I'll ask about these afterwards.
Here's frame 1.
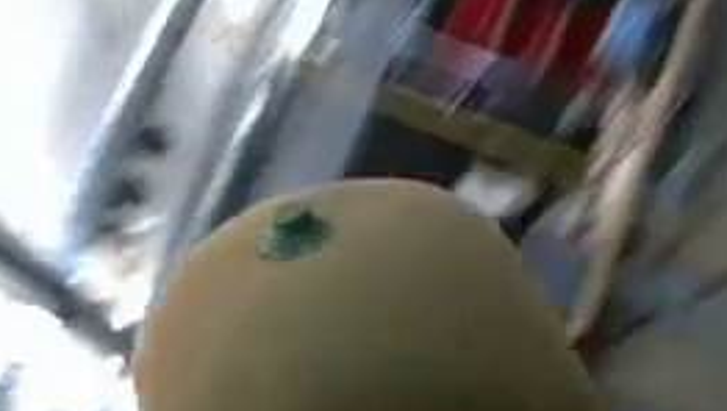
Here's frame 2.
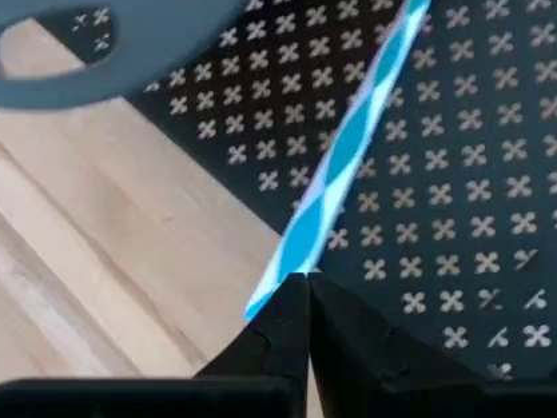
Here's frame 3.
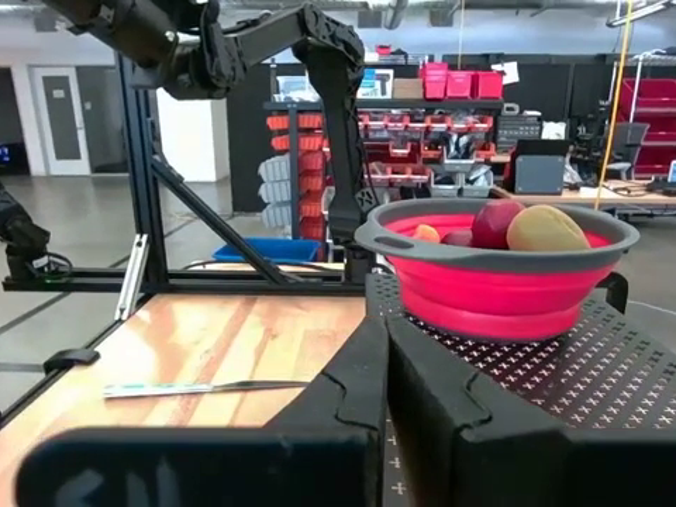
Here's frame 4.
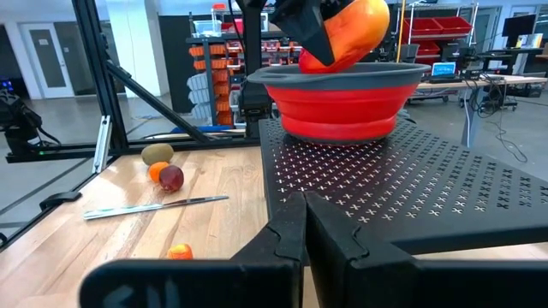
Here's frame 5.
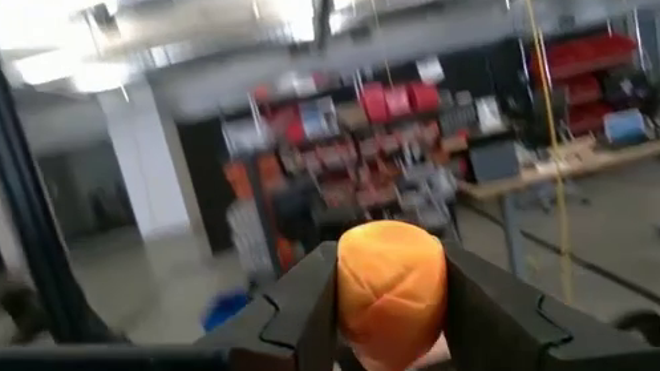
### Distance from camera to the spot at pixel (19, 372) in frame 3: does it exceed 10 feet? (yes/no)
no

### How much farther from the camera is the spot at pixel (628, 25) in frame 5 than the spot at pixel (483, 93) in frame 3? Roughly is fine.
8 feet

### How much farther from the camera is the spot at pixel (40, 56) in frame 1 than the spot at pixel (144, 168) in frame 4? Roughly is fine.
10 feet

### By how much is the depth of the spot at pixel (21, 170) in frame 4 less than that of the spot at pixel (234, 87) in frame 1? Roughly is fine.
7 feet

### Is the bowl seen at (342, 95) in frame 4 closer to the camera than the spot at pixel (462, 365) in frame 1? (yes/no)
no

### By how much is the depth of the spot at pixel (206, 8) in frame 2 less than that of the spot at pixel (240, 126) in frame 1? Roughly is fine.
17 feet

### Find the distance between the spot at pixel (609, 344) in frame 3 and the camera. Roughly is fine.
around 1 foot

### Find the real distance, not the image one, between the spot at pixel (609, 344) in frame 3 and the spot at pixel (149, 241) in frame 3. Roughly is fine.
around 2 feet

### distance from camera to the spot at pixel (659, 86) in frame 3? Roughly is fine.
around 13 feet

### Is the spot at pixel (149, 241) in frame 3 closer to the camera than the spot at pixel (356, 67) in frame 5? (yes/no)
yes

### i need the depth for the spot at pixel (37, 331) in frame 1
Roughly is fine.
around 13 feet

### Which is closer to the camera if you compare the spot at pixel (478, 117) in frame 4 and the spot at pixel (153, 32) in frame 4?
the spot at pixel (478, 117) in frame 4

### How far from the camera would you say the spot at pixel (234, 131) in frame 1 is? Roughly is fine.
around 18 feet

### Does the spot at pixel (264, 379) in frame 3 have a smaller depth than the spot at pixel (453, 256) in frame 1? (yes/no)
no

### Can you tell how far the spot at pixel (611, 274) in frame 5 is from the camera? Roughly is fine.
around 8 feet

